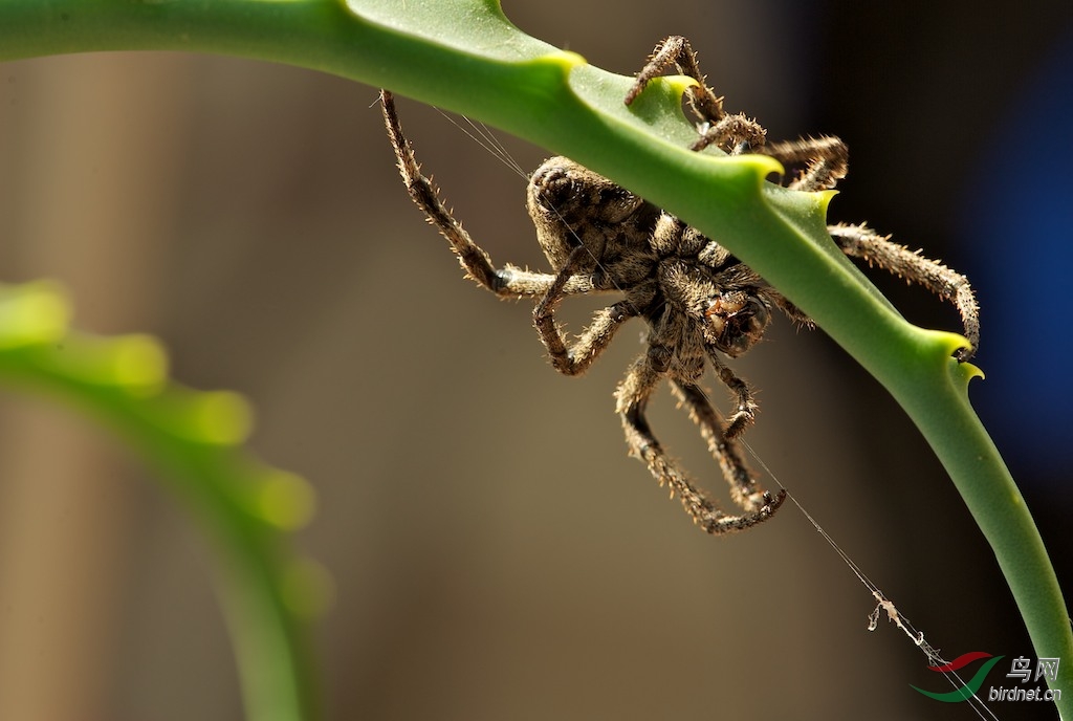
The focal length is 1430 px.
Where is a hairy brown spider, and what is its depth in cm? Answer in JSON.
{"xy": [669, 281], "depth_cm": 9.4}
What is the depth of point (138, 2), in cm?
6.2
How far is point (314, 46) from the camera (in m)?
0.062
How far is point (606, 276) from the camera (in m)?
0.096
